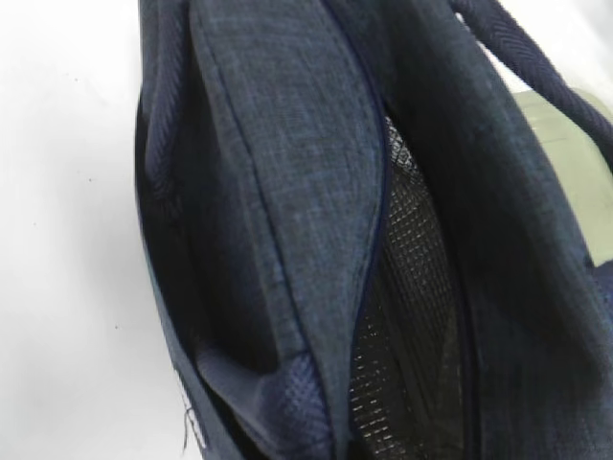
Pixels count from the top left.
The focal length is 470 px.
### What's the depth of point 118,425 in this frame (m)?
0.281 m

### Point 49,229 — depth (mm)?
291 mm

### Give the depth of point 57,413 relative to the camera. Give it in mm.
278 mm

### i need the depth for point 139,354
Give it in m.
0.288 m

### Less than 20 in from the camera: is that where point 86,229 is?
yes

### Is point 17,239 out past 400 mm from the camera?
no

